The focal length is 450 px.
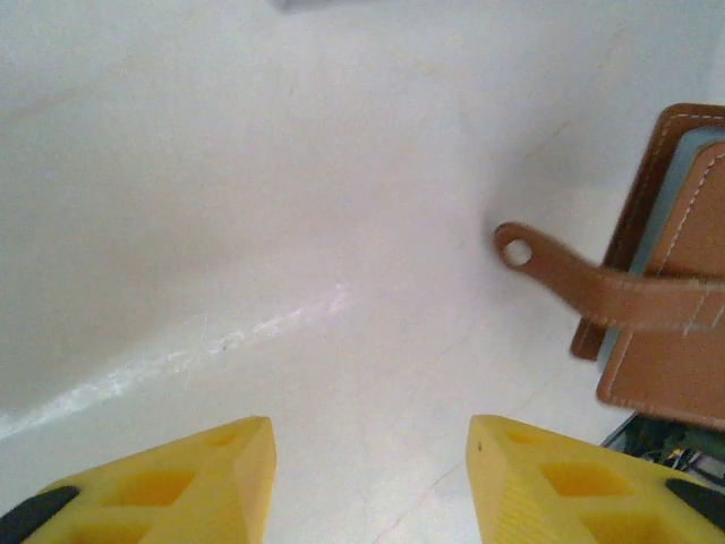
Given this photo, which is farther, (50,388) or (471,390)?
(471,390)

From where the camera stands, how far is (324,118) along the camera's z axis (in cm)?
12.7

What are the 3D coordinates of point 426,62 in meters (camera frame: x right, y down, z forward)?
(0.021, -0.068, 0.144)

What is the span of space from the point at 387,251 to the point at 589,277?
0.066 m

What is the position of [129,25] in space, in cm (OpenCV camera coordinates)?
(-5.0, -5.3, 9.5)

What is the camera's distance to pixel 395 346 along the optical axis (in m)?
0.169

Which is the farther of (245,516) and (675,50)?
(675,50)

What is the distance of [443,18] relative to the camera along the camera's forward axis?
14.3 centimetres

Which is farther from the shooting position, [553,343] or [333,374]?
[553,343]

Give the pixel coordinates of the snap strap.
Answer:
(589, 289)

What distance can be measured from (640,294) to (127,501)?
140mm

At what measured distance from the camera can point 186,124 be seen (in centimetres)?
10.6

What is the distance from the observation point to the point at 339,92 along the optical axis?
0.420ft

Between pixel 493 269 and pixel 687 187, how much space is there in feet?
0.267

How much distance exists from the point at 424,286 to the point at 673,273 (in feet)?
0.262

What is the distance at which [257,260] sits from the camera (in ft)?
0.413

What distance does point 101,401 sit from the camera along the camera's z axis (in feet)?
0.362

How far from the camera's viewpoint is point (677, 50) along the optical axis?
24.4cm
